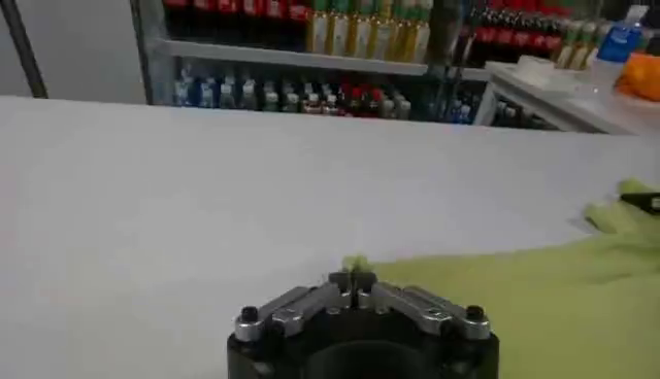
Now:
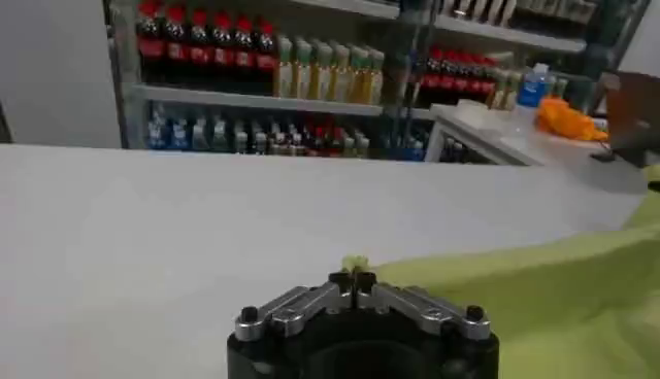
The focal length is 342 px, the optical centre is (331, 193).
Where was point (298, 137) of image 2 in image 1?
[333, 98]
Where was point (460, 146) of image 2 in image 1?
[514, 112]
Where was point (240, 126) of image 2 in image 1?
[270, 85]
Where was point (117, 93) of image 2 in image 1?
[140, 48]
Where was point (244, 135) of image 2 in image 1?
[275, 95]
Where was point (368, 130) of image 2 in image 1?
[410, 92]
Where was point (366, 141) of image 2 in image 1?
[407, 104]
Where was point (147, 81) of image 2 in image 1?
[173, 35]
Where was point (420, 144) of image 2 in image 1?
[467, 109]
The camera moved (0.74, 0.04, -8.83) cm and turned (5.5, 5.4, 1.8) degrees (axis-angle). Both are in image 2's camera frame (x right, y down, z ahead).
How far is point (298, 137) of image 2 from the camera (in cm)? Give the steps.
Match in image 1: (333, 98)
Lens distortion: small
With the camera's turn undone = (333, 98) rotated by (-5.5, -5.4, -1.8) degrees = (299, 133)
Disparity in y = 133 - 137 = -4 px, too small to triangulate
Depth by eye ≈ 133.0 cm
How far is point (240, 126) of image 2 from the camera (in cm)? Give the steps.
Match in image 1: (270, 85)
Lens distortion: small
With the camera's turn undone = (270, 85) rotated by (-5.5, -5.4, -1.8) degrees = (235, 121)
Disparity in x = 235 - 240 = -5 px, too small to triangulate
Depth by eye ≈ 134.8 cm
